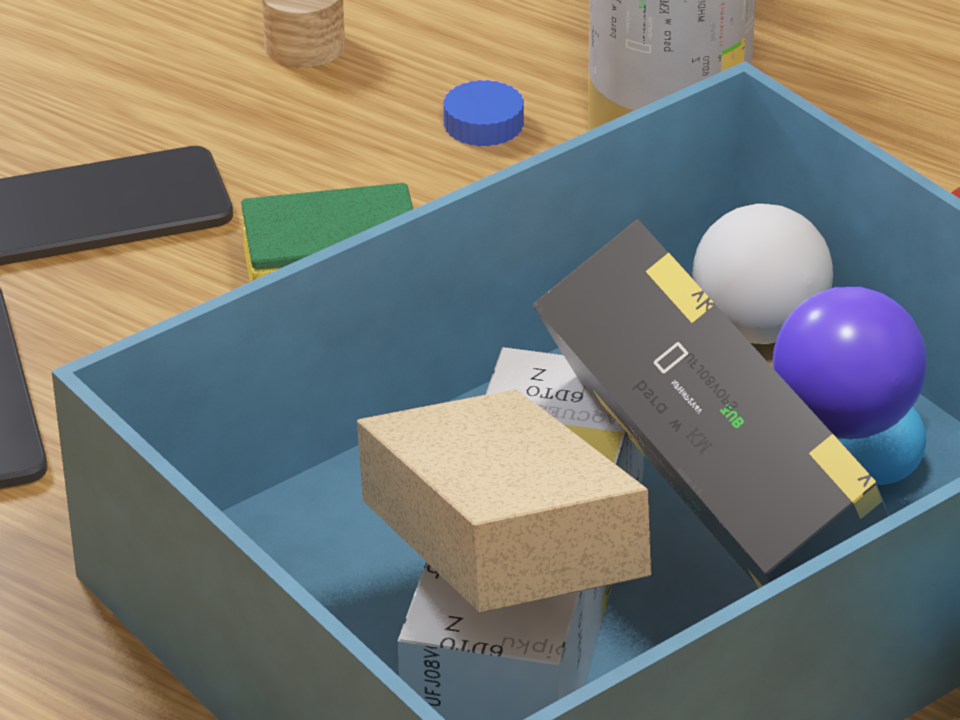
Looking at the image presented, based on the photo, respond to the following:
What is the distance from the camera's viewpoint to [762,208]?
1449mm

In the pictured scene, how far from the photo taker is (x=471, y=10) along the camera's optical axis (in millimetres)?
1785

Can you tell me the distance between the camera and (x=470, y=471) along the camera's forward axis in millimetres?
1248

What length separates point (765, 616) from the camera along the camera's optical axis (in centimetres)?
121.6

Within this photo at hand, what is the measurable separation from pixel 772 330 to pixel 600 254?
0.492 ft

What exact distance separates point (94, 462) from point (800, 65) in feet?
1.89

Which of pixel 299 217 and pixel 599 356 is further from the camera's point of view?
pixel 299 217

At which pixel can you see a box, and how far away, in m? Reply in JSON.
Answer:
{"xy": [707, 408], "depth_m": 1.285}

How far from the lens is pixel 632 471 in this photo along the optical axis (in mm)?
1408

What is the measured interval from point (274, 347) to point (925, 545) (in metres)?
0.32

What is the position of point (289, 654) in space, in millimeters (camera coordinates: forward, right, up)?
(1239, -77, -119)

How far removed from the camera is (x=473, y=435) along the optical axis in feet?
4.22

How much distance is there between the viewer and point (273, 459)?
1.44 m

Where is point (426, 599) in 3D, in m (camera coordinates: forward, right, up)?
(1.285, -0.022, -0.100)

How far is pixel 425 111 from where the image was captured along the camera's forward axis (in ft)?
5.58

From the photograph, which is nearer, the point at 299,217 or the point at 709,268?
the point at 709,268

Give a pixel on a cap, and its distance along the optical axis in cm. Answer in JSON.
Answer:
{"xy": [483, 113], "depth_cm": 167.4}

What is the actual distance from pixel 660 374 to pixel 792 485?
3.02 inches

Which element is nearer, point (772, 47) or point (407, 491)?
point (407, 491)
